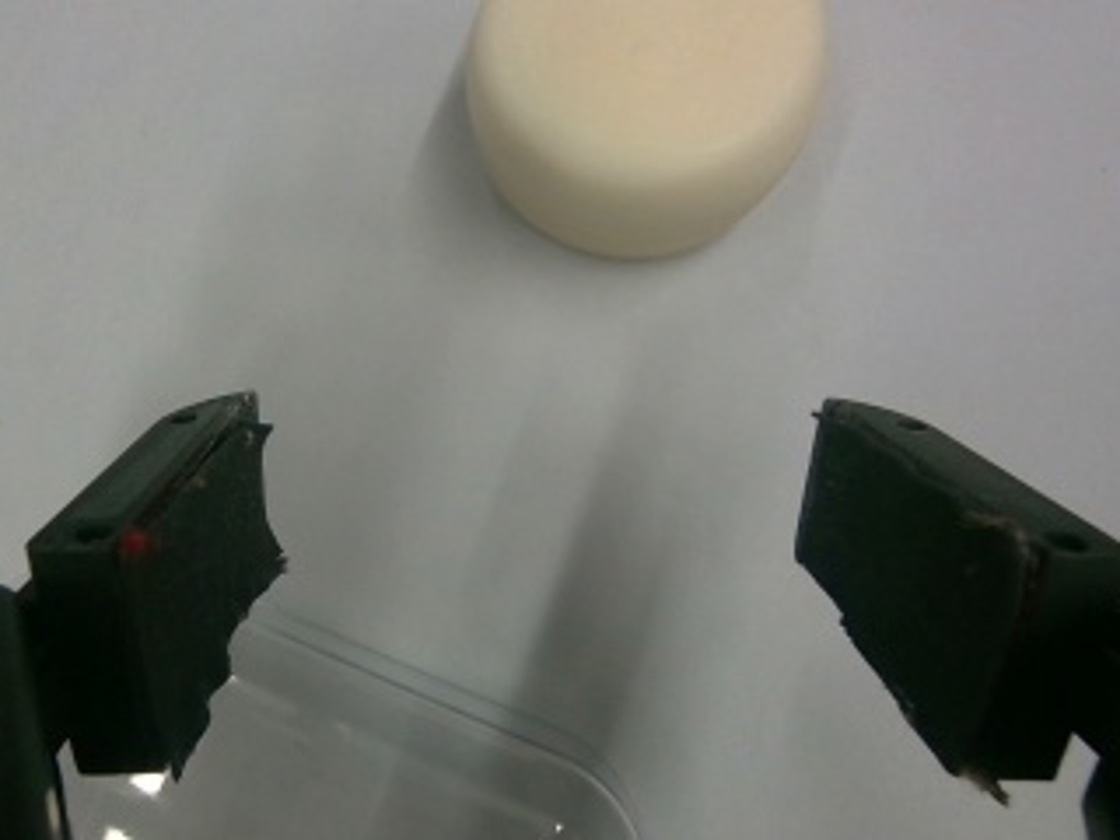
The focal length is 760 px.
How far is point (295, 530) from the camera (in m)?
0.164
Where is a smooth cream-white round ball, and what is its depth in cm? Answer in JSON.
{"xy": [642, 96], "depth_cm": 13.3}
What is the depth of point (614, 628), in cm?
15.3
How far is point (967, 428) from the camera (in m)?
0.151
